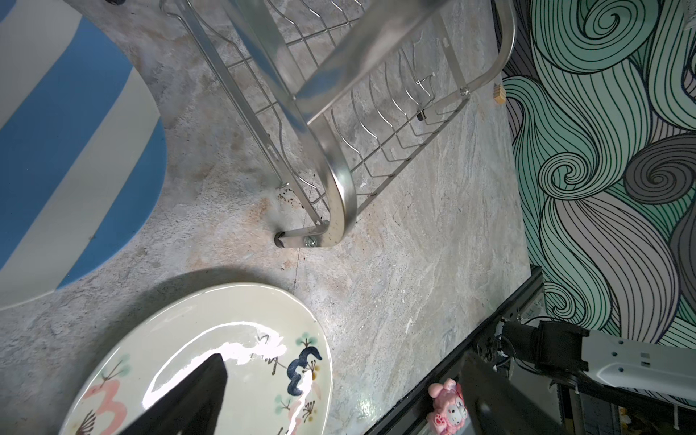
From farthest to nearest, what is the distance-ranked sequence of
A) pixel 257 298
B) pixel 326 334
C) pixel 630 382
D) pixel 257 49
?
pixel 630 382
pixel 326 334
pixel 257 298
pixel 257 49

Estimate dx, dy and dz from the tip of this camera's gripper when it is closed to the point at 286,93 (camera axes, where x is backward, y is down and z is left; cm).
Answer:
(-1.1, -10.3, 2.4)

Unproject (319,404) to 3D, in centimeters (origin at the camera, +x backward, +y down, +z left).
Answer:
(-25.0, 17.2, 2.4)

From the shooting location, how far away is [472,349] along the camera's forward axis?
455 mm

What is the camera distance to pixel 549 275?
2.253 feet

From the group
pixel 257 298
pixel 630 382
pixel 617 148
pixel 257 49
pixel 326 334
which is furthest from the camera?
pixel 617 148

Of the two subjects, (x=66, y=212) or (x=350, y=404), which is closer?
(x=66, y=212)

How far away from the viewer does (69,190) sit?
166 millimetres

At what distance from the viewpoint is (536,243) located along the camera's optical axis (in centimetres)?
69.4

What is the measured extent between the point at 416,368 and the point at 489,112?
53.4 centimetres

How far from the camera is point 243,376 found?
220mm

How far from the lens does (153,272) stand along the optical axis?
0.19 meters

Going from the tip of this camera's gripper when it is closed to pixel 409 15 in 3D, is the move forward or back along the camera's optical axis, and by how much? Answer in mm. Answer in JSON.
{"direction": "back", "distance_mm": 32}

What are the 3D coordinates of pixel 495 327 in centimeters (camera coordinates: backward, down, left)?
(-49.4, 19.6, -30.7)

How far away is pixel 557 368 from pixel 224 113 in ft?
1.90

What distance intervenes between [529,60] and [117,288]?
0.90 meters

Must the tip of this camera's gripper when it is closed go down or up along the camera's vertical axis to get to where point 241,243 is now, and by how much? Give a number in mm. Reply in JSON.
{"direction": "up", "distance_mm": 33}

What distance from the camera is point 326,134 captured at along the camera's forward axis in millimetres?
113

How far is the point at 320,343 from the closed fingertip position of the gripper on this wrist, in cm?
17.2

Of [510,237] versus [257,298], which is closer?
[257,298]

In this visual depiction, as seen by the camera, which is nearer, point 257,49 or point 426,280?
point 257,49

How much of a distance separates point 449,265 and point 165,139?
0.43m

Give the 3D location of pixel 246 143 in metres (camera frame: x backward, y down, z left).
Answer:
(-0.242, -0.074, 0.096)

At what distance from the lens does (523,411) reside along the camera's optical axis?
6.5cm

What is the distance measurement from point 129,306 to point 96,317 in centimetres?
1.8

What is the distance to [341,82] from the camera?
8.6 centimetres

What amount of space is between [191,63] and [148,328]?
8.20 inches
